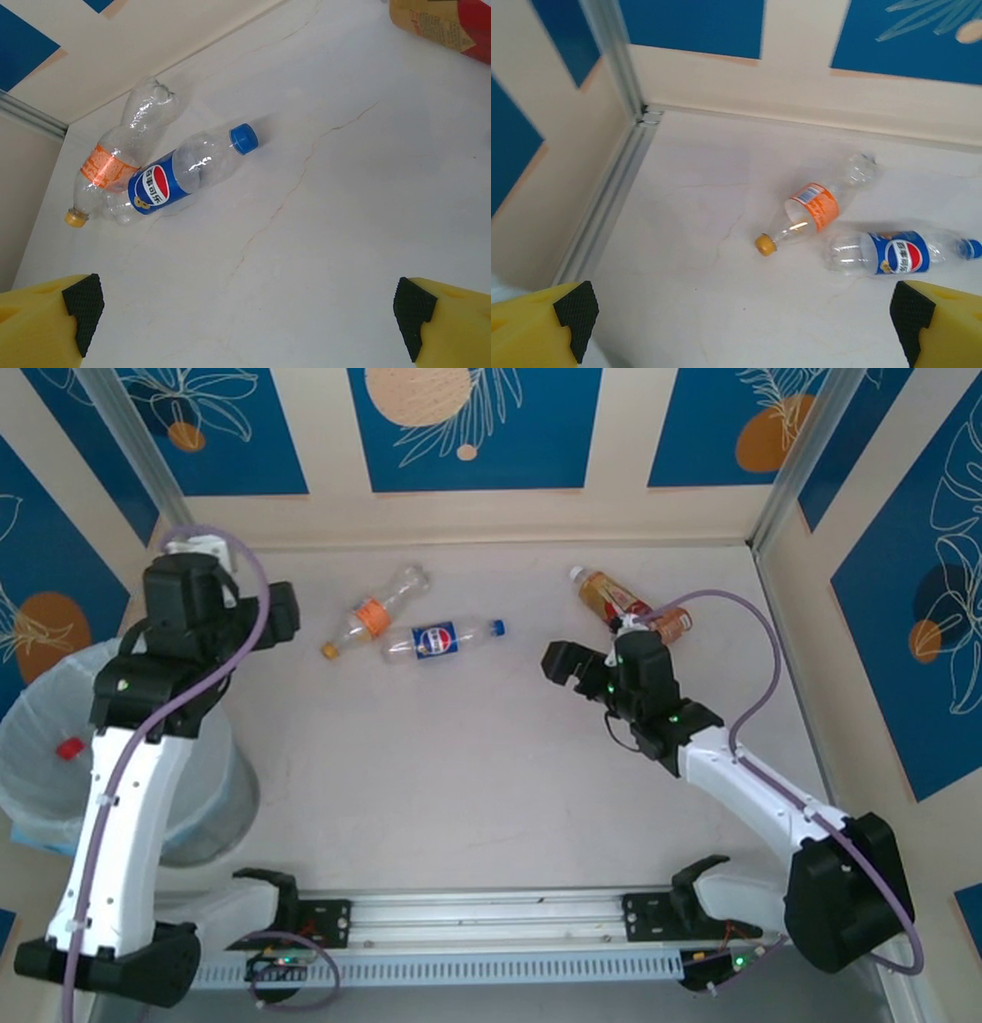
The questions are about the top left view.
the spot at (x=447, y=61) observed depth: 26.0 cm.
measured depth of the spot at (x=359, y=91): 30.0 cm.
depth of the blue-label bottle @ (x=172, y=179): 33.9 cm.
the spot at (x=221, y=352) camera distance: 28.0 cm.
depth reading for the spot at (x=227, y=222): 33.4 cm.
